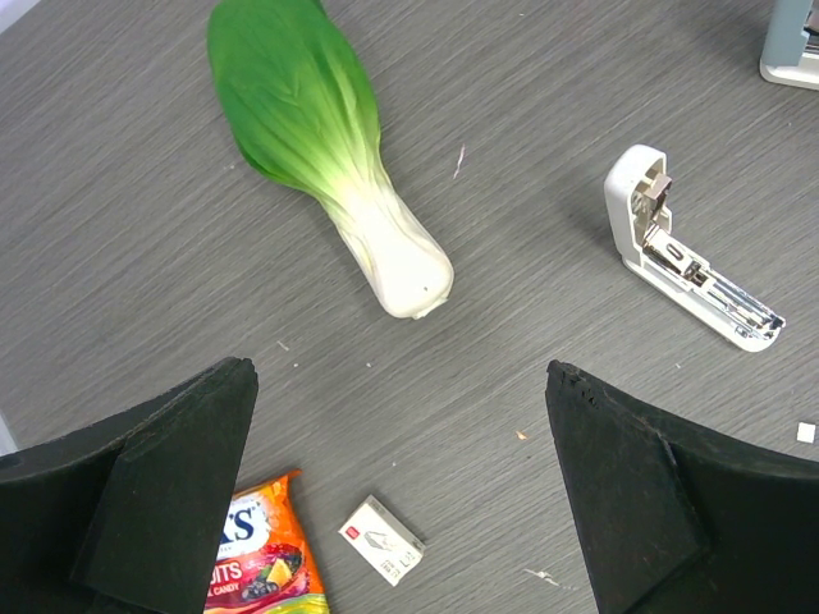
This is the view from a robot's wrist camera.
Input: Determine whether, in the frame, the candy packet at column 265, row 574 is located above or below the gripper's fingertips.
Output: The candy packet at column 265, row 574 appears below the gripper's fingertips in the frame.
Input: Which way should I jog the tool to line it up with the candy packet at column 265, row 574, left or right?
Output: Left!
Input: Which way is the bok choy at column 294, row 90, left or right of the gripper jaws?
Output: Left, no doubt.
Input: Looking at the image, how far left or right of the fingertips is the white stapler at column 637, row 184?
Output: Close to 11.0 centimeters to the right.
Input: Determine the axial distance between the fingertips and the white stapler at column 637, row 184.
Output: 11.0 centimeters ahead.
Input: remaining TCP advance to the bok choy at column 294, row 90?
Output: Approx. 22.3 centimeters.
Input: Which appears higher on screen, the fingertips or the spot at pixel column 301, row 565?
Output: The fingertips are higher in the picture.
